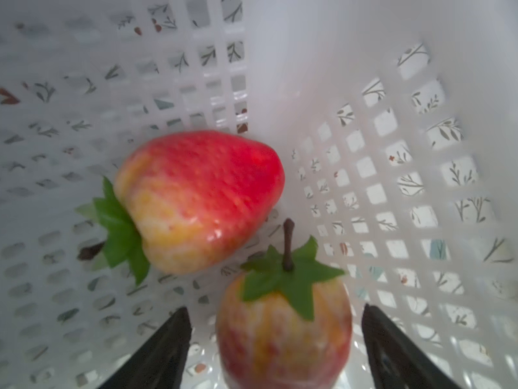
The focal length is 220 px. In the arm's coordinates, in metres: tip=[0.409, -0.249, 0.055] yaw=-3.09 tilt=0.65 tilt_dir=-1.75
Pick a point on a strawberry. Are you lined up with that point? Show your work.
Strawberry: at (283, 336)
Going straight down, the gripper lands at: (274, 320)
Gap right in the image ≈ -0.001 m
Gap up in the image ≈ 0.003 m
Image right, in the arm's axes = (cos(yaw), sin(yaw)) = (cos(-3.09), sin(-3.09)) = (-0.999, -0.052)
Image up, in the arm's axes = (-sin(yaw), cos(yaw)) = (0.052, -0.999)
Move = gap right × image right + gap up × image up = -0.001 × (-0.999, -0.052) + 0.003 × (0.052, -0.999) = (0.001, -0.003) m
New position = tip + move = (0.409, -0.249) + (0.001, -0.003) = (0.410, -0.252) m
Length of the move = √(0.001² + (-0.003)²) = 0.003 m
Lined up (within 0.02 m)? 0.003 < 0.02, so yes
